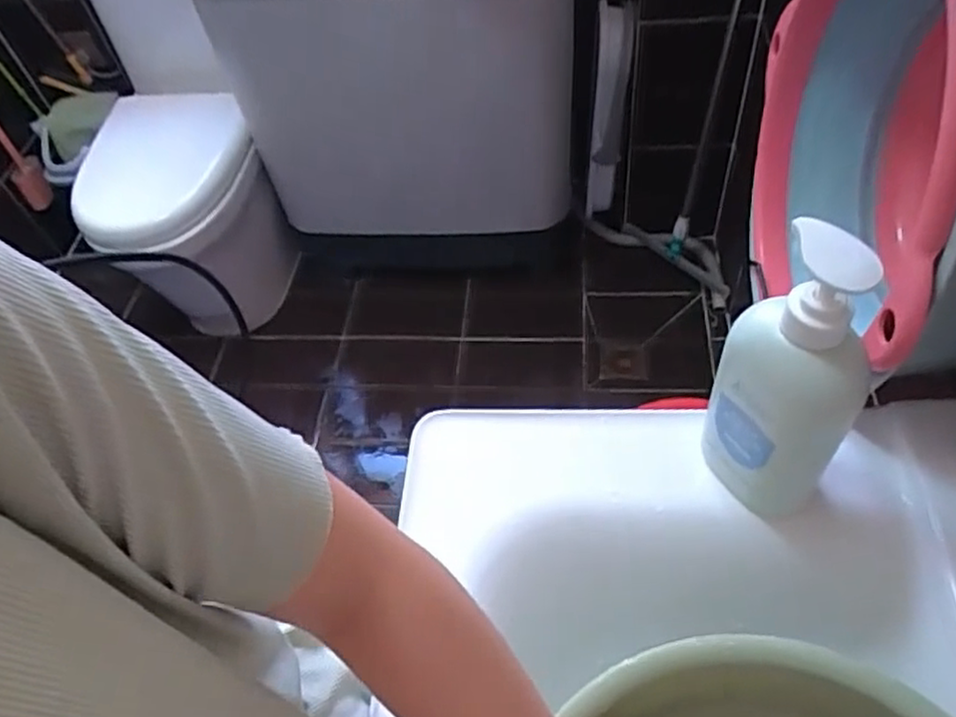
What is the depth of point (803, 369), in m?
0.410
